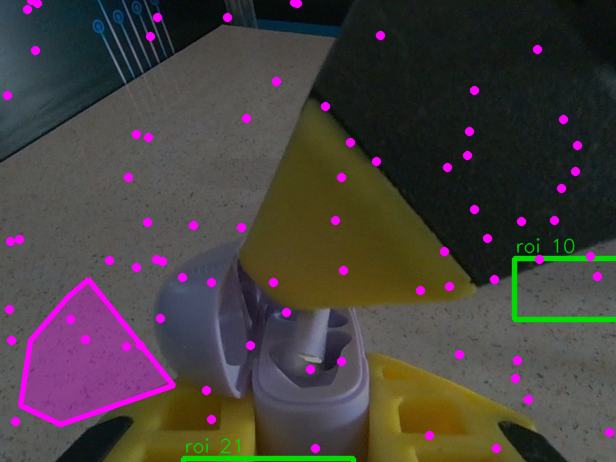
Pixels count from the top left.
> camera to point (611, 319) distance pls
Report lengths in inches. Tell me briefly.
Its depth is about 10.8 in.
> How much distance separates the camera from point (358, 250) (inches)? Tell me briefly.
Its depth is about 2.4 in.
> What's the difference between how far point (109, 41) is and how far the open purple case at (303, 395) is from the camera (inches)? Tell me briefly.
Point (109, 41) is farther by 20.6 in.
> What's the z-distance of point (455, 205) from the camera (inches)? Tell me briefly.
2.1 in, roughly.
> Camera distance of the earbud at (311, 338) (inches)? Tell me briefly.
Maybe 3.1 in.
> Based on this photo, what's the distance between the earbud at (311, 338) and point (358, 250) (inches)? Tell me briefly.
Estimated: 1.1 in.
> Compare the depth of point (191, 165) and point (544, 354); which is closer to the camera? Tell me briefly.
That would be point (544, 354).
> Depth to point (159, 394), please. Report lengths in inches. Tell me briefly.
Around 2.7 in.
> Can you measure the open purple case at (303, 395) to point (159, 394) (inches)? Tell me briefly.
Around 1.0 in.
